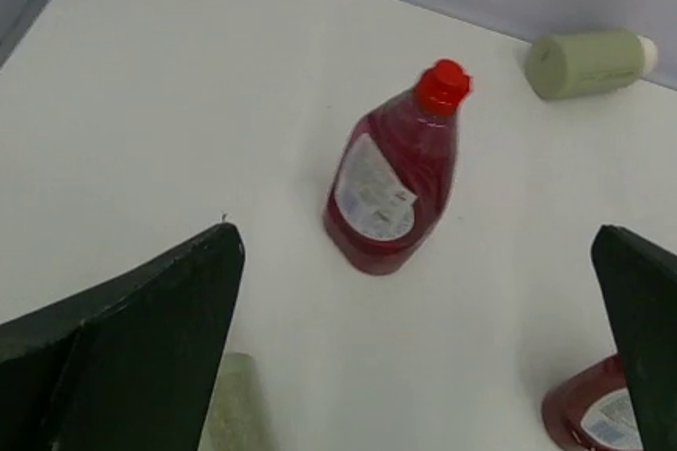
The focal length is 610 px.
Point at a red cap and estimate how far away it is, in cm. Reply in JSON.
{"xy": [446, 85], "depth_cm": 35.7}
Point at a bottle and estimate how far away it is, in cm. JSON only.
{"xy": [386, 202], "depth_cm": 42.5}
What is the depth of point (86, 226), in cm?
43.7
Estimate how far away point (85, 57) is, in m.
0.52
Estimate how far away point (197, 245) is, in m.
0.12
